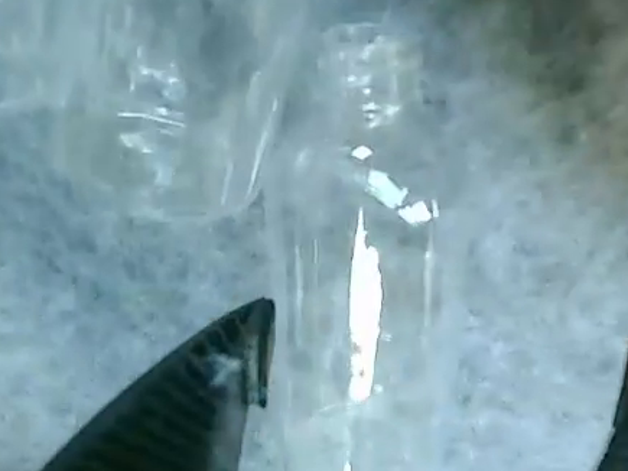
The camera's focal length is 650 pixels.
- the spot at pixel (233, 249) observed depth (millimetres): 166
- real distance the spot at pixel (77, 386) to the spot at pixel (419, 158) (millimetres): 122
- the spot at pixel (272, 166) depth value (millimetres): 153
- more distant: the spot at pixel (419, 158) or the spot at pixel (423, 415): spot at pixel (423, 415)
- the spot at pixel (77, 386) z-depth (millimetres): 196
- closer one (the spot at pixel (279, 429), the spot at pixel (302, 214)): spot at pixel (302, 214)
